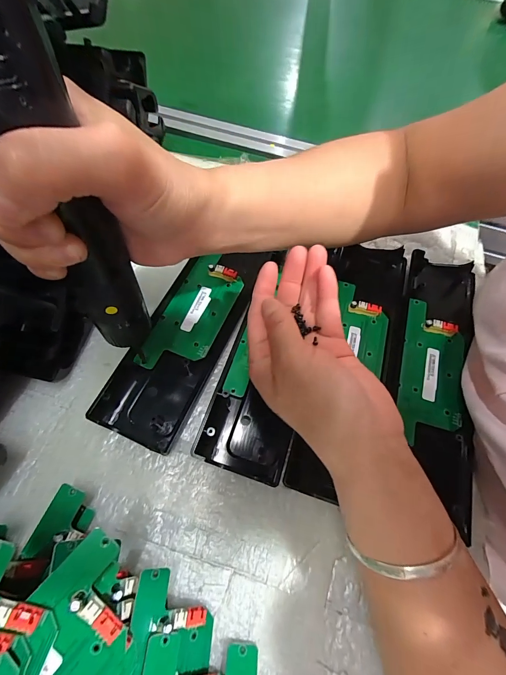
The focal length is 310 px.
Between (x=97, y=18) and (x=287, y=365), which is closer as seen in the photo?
(x=287, y=365)

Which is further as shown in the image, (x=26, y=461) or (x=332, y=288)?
(x=26, y=461)

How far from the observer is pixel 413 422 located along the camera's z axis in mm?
250

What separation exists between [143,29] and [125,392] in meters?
1.210

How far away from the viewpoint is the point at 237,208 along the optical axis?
17.2 cm

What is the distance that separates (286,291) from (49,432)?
0.216m

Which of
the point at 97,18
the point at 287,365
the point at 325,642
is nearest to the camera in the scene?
the point at 287,365

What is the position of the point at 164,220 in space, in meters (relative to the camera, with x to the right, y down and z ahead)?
(-0.040, -0.053, 0.140)

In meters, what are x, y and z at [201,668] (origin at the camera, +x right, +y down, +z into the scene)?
(-0.031, 0.198, 0.187)

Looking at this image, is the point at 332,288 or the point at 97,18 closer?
the point at 332,288

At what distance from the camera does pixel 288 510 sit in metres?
0.227

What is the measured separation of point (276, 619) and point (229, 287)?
25.4 cm

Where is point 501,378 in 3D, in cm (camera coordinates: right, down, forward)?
(14.6, 2.4, 18.3)

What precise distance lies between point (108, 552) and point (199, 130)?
1.571ft

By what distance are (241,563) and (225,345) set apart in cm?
16.5

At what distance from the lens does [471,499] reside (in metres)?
0.233

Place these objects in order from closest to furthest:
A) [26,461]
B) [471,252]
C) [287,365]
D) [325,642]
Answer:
[287,365], [325,642], [26,461], [471,252]

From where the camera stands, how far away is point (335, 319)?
0.206m

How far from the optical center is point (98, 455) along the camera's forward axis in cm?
24.2

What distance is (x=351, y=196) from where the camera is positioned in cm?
21.6

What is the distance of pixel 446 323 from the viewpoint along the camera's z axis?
0.931ft

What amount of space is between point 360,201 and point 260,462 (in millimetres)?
205

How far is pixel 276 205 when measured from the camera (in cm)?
19.1
